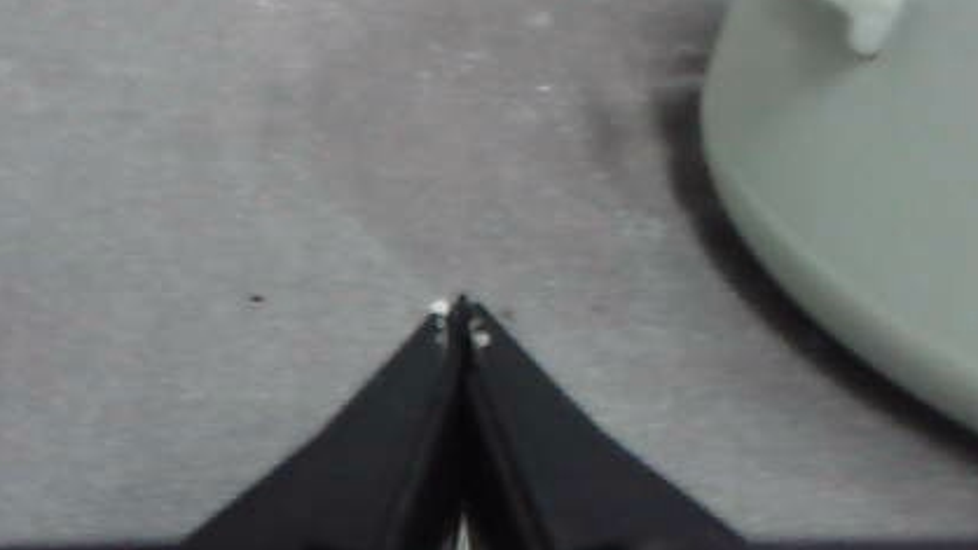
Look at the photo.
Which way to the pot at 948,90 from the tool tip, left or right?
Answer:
To reach the pot at 948,90, the hand has to go right.
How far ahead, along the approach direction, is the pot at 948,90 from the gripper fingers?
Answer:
Measured along the approach axis, the fingertips are short of the pot at 948,90 by 12.0 centimetres.
